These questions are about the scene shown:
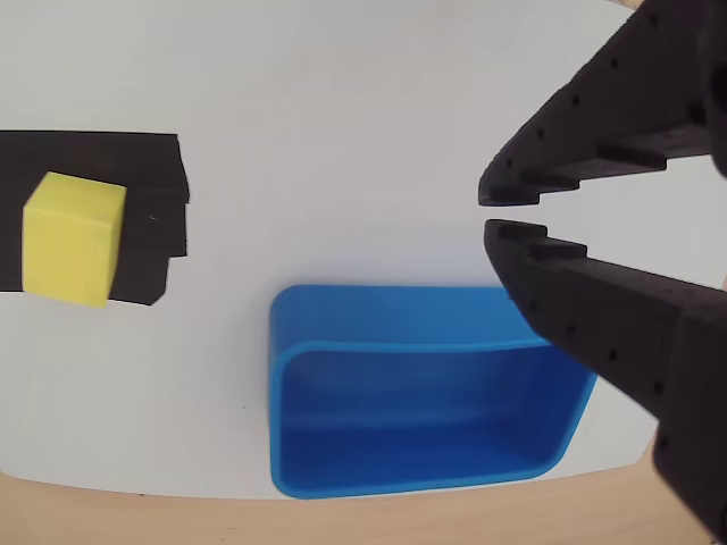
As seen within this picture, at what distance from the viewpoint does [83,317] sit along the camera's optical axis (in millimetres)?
360

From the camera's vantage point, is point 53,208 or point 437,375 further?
point 437,375

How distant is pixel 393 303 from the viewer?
0.374 meters

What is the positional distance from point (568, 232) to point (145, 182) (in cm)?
22.4

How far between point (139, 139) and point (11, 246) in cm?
8.1

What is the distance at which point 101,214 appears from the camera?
310 mm

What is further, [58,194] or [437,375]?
[437,375]

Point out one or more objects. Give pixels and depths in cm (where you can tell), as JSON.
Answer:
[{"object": "bin", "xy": [398, 478]}, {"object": "cube", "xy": [74, 239], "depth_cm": 30.9}]

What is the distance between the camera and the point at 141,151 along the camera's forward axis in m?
0.317

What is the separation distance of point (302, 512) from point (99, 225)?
10.32 inches

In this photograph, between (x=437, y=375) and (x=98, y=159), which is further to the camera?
(x=437, y=375)

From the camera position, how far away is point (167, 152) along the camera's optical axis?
0.321 m

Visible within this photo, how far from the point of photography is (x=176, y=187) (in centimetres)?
33.1

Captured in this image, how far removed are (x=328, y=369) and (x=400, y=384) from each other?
0.046 meters

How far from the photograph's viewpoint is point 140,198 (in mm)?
330

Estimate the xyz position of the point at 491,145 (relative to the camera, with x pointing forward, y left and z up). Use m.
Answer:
(0.361, -0.049, 0.060)

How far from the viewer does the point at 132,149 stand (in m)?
0.316

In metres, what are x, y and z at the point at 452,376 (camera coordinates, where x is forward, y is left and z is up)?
(0.440, -0.037, -0.063)
